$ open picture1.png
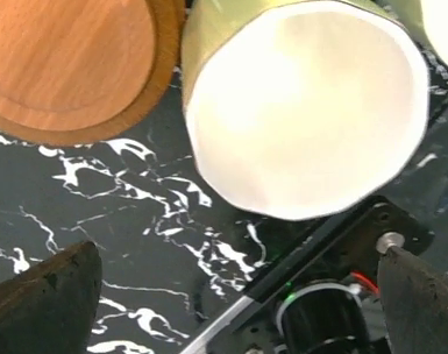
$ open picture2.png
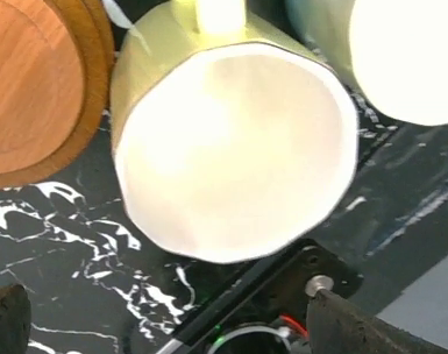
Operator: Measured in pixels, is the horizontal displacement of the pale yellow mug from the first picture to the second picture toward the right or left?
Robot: left
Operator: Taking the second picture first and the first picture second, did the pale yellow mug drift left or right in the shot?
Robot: right
